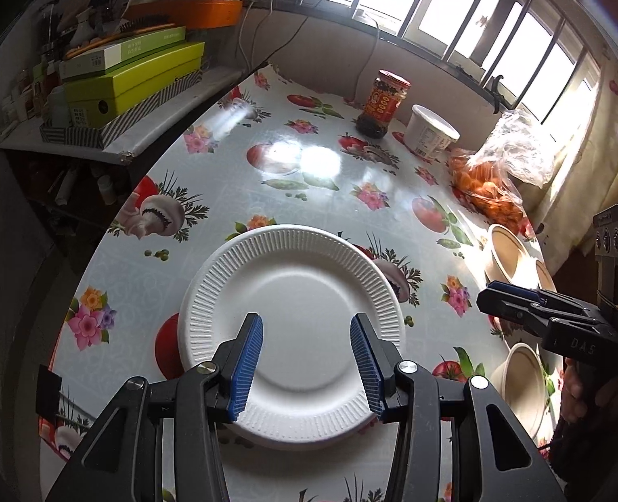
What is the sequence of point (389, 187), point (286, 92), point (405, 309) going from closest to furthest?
point (405, 309), point (389, 187), point (286, 92)

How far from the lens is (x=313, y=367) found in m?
0.17

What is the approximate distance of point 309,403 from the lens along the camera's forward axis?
0.512ft

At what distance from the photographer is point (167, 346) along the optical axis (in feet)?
0.53

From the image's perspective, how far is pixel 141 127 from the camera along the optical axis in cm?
30.1

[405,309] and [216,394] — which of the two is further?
[405,309]

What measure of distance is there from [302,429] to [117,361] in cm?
15.1

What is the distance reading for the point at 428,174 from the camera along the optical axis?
43.3 cm

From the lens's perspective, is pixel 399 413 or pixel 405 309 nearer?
pixel 399 413

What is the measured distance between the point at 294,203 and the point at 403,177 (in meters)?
0.22

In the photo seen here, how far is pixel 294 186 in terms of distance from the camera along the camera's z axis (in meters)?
0.29

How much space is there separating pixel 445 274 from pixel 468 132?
0.59 m

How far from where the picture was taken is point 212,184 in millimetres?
261

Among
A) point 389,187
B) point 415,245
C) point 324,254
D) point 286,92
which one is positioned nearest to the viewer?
point 324,254

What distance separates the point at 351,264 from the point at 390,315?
0.187ft

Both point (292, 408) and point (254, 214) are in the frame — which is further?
point (254, 214)

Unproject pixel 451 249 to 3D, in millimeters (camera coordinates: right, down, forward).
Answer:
(209, -4, 321)

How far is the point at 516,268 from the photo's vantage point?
32.0cm

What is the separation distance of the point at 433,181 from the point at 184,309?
460 millimetres

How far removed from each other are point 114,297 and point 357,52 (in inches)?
28.10

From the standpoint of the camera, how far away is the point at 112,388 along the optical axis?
124 mm

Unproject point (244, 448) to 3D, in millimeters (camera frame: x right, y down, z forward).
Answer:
(-46, 144, 134)

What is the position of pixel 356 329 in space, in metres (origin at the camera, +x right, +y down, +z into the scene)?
(0.022, 0.036, 0.108)
